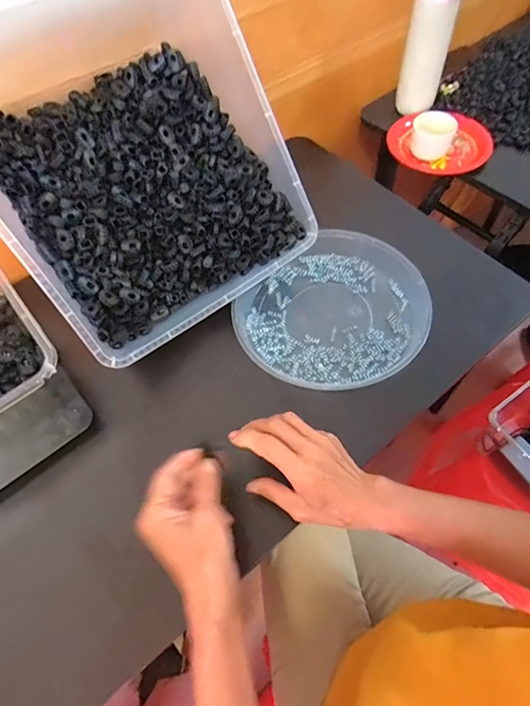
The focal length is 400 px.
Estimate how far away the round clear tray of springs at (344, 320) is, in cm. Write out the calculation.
Endpoints: (230, 310), (432, 310)
Actual span ≈ 25.1 cm
Span in the image = 432 - 230 = 202 px
Depth = focal length · actual span / span in the image = 400 · 25.1 / 202 = 49.7 cm
